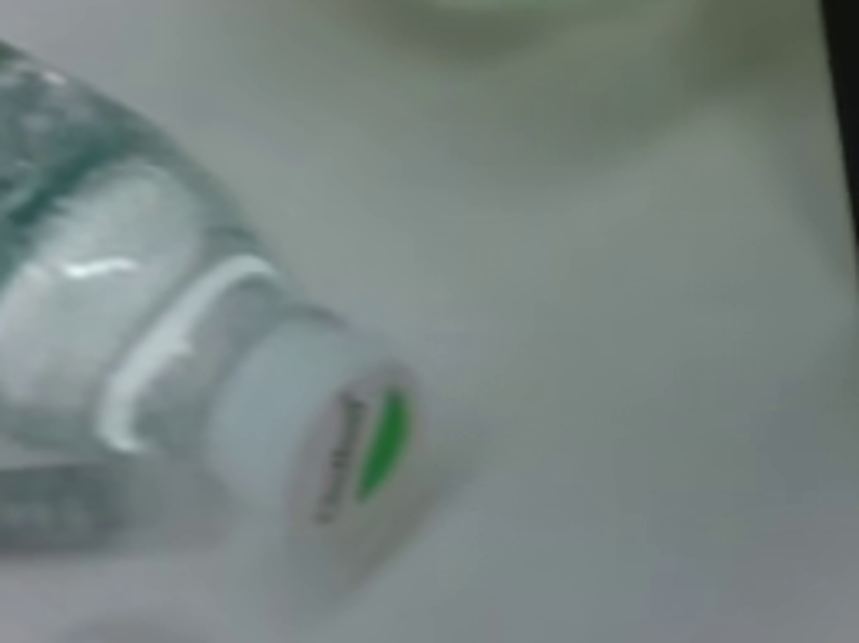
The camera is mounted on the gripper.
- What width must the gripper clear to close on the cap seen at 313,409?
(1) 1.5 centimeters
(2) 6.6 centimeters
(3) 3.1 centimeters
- (3)
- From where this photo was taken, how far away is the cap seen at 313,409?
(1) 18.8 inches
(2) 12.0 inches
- (2)
